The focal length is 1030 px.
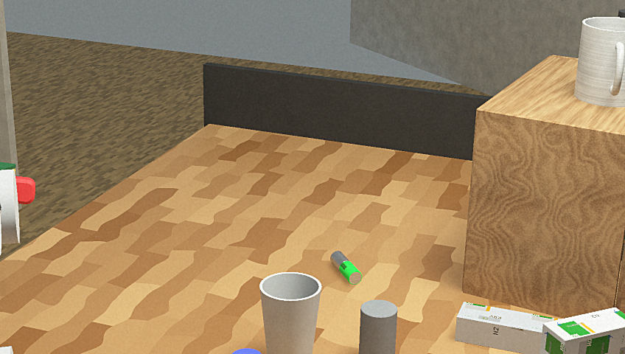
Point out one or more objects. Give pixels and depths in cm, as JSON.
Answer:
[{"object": "box", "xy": [500, 328], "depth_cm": 127.1}, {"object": "battery", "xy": [346, 268], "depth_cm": 144.4}, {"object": "mug", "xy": [601, 62], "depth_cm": 133.8}]

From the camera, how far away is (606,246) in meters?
1.299

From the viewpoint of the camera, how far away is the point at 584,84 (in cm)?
136.5

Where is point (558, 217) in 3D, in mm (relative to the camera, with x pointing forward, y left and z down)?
(1319, -315, 51)

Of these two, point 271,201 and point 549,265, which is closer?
point 549,265

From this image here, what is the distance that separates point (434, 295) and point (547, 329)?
43.2 centimetres

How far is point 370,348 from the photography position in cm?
122.1

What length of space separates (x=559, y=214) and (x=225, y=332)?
0.452 m

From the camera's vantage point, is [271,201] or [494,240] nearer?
[494,240]

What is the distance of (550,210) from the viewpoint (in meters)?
1.321

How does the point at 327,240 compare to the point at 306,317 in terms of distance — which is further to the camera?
the point at 327,240

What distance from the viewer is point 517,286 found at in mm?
1378

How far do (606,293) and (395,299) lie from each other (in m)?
0.277

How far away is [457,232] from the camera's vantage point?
63.39 inches

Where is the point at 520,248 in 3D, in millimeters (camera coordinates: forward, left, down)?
(1358, -275, 94)

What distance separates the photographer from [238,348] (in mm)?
1271

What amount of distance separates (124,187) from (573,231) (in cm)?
79.1

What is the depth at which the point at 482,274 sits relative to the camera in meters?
1.398
